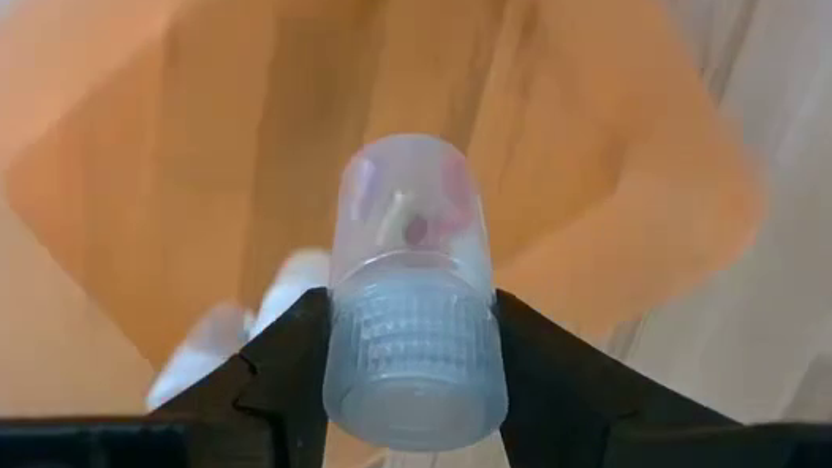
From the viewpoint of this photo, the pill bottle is 94 mm away.
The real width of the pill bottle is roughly 32 mm.
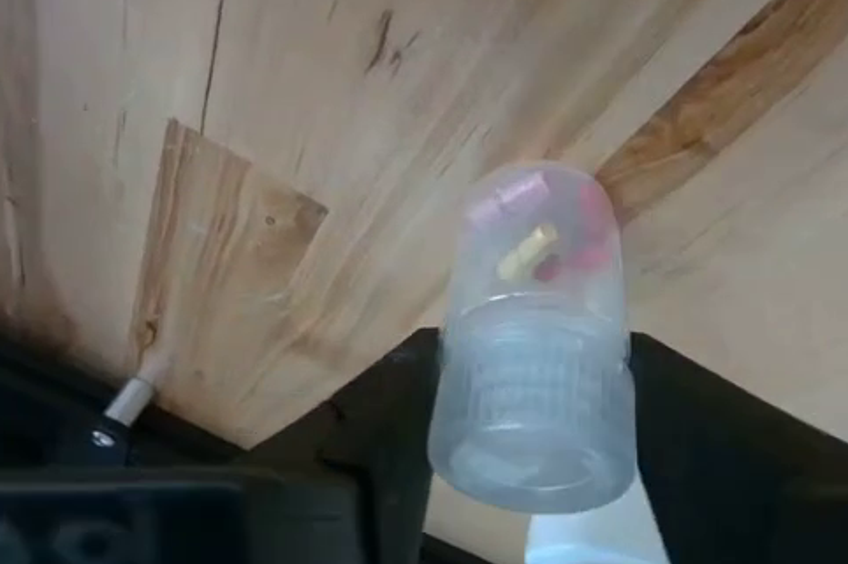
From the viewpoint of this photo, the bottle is 90 mm away.
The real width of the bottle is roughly 33 mm.
